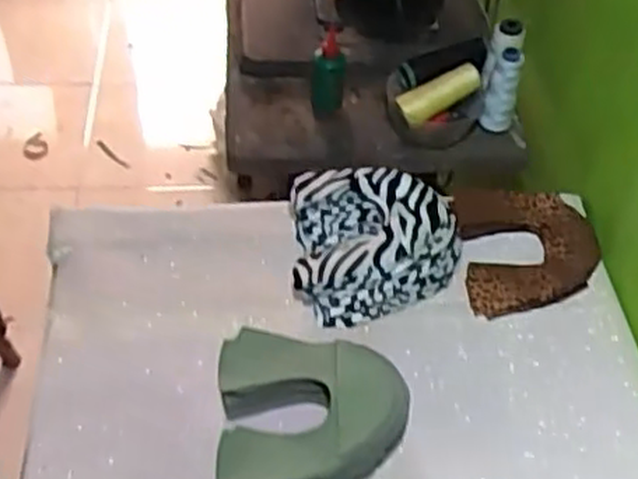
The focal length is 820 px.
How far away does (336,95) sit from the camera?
1041 mm

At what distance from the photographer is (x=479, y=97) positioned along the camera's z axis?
1.025m

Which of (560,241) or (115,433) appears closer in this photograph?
(115,433)

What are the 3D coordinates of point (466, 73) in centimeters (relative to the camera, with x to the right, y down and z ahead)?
(18.2, -20.5, 100.6)

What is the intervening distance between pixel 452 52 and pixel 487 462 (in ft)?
1.631

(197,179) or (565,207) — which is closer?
(565,207)

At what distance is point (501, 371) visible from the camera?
82.8cm

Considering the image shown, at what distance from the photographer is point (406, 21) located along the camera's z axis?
1139 mm

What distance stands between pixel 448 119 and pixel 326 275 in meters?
0.307

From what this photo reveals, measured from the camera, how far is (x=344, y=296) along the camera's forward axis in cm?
83.0

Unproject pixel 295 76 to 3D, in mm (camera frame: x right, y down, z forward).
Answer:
(-29, -209, 1060)

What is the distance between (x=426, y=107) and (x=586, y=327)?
334 millimetres

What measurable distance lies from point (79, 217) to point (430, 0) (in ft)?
1.761

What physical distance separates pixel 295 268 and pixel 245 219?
0.343ft

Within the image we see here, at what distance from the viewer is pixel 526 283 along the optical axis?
0.880 m

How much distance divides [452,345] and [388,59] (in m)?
0.438

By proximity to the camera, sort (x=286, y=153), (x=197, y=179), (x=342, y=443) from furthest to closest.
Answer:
(x=197, y=179) → (x=286, y=153) → (x=342, y=443)

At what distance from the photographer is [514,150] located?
3.483ft

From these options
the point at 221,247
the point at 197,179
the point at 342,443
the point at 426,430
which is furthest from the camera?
the point at 197,179

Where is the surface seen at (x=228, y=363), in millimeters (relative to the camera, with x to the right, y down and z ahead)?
(-83, 115, 767)

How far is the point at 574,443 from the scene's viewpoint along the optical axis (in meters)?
0.784

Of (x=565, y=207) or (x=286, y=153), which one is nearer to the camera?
(x=565, y=207)

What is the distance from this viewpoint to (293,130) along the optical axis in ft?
3.413
